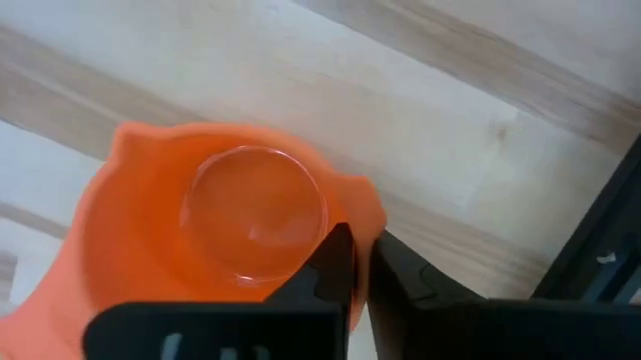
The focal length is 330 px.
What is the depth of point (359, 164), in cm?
12.8
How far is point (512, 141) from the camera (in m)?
0.13
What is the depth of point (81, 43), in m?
0.12
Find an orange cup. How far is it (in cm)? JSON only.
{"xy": [216, 200], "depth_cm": 12.6}
